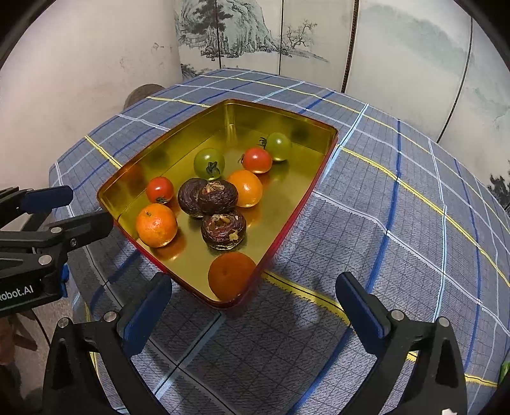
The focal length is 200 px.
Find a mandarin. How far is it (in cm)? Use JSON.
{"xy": [230, 276], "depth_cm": 12.8}
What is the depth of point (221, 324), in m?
0.14
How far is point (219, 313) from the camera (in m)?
0.14
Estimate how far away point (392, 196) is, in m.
0.21
